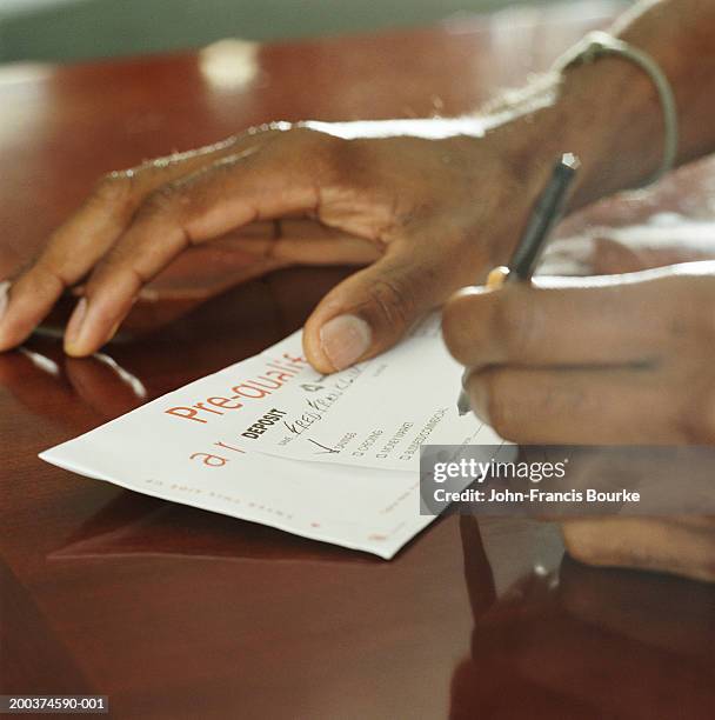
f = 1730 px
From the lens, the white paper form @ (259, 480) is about 20.6 inches away.
